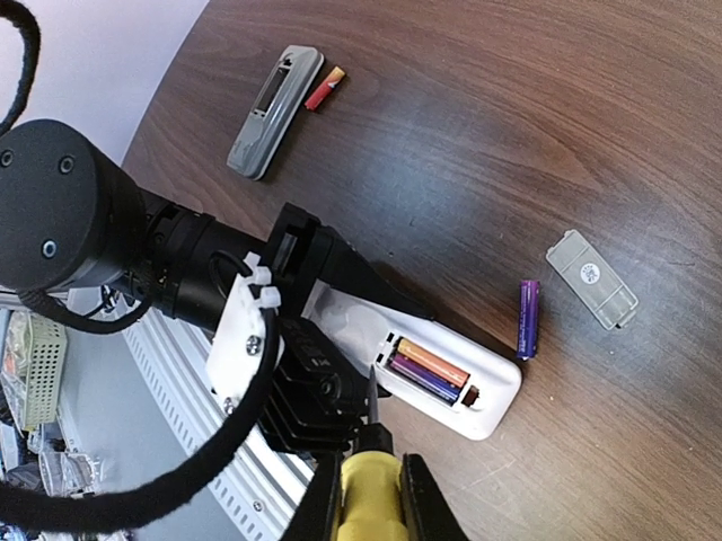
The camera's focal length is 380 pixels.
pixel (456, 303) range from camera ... 22.6 centimetres
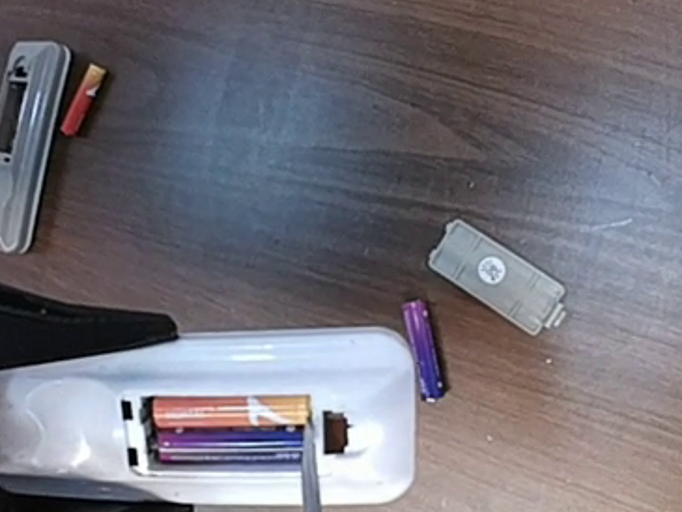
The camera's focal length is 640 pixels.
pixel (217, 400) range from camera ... 16.0 centimetres
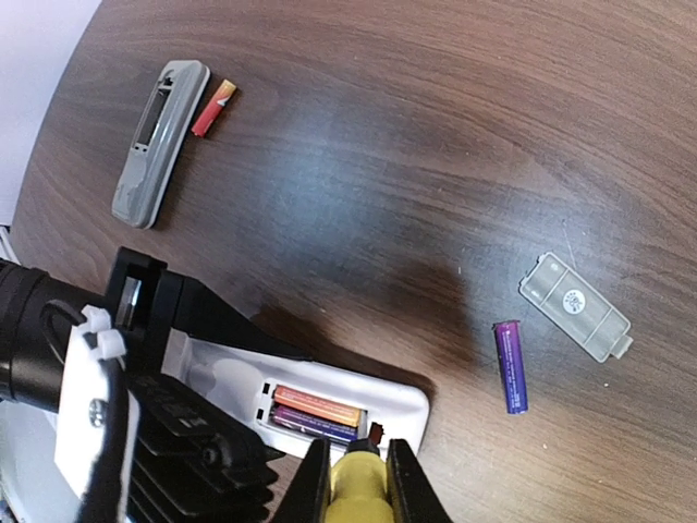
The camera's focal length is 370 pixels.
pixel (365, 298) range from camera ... 18.6 centimetres
